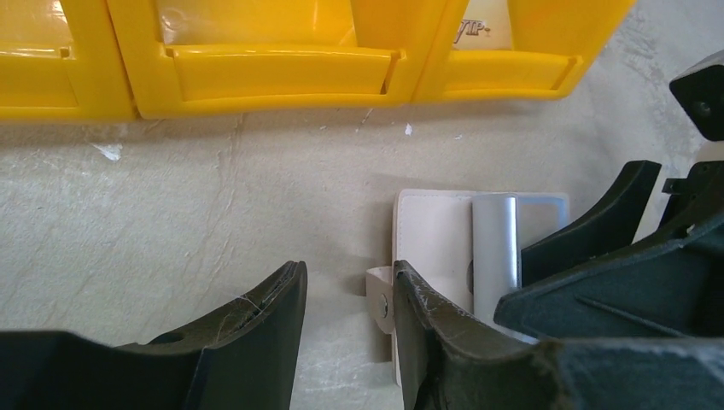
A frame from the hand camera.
If the tan credit card at (483, 30) were pushed directly toward the centre of the photo, which way would it move in the image, left or right? Return JSON. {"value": "left"}
Which half of the picture (left or right) would you mask so that the part of the yellow bin at (222, 55) stays visible? Return JSON. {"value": "right"}
Seen from the camera, would moving leftward make the gripper's sideways miss of the tan credit card at (483, 30) worse? Return JSON. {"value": "yes"}
